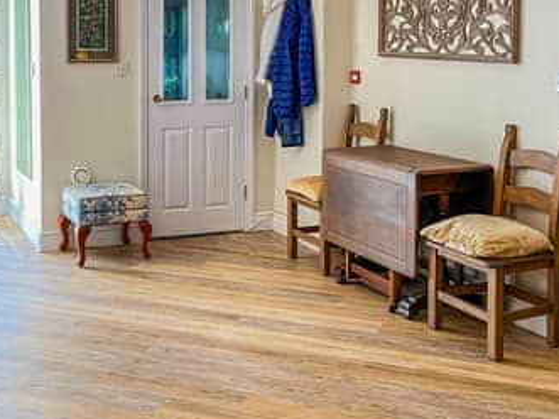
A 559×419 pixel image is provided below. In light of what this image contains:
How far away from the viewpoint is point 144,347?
4.64m

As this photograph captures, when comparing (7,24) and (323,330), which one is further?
(7,24)

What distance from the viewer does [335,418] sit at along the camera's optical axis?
3791 mm

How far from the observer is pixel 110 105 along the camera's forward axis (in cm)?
688

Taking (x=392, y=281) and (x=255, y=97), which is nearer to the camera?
(x=392, y=281)

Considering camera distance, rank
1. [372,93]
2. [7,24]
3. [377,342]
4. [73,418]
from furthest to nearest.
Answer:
[7,24], [372,93], [377,342], [73,418]

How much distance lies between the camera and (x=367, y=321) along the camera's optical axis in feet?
17.0

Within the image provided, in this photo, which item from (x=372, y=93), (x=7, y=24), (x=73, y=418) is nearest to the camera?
(x=73, y=418)

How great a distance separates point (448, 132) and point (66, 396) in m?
2.84

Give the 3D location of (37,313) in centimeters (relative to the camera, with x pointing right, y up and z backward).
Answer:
(-129, -56, -516)

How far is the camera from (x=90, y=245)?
6881 mm

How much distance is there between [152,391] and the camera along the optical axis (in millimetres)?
4031

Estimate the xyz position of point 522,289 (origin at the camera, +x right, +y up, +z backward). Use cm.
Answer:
(121, -41, -507)

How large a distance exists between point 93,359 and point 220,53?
334 centimetres

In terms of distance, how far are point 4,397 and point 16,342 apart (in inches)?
31.1

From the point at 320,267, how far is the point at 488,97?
5.23ft

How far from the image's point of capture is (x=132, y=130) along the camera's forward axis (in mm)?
6968

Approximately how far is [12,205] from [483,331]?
439cm

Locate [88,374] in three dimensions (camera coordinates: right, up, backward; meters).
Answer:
(-0.83, -0.72, -4.21)

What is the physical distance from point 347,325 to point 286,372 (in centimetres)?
86

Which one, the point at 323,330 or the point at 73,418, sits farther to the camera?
the point at 323,330

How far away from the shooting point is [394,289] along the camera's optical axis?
5.39 m

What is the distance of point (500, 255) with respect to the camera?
181 inches
